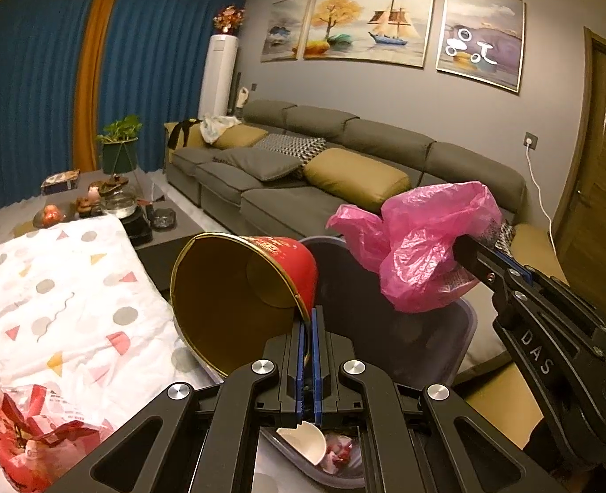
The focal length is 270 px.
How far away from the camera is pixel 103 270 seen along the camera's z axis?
0.958ft

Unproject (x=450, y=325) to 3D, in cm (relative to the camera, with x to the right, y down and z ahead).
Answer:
(15.5, 8.3, 24.5)

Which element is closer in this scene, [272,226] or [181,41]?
[272,226]

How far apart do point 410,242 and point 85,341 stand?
1.001 feet

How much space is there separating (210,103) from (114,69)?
1.24 meters

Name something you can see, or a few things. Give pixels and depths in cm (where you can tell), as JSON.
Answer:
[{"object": "red paper tub", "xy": [240, 296], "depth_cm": 16.0}, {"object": "patterned cloth", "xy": [46, 303]}, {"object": "dark coffee table", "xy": [172, 241], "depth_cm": 82.1}, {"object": "white cup", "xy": [306, 443]}, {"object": "dark bin", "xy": [398, 344], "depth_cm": 30.6}, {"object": "red crumpled wrapper", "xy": [32, 446]}]

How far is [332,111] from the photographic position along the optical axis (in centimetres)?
187.5

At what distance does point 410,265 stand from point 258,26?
11.006 feet

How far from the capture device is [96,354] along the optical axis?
0.613ft

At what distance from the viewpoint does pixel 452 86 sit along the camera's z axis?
131.2 centimetres

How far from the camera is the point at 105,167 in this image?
0.92 metres

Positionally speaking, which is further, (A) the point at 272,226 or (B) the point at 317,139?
(B) the point at 317,139

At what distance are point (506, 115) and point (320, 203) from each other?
1.30 meters

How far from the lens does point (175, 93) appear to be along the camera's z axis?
8.145 ft

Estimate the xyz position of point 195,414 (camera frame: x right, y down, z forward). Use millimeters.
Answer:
(-31, 49, 62)

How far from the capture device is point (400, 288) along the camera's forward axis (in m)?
0.14

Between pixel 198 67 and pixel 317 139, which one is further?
pixel 198 67

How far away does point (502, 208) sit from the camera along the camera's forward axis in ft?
3.91
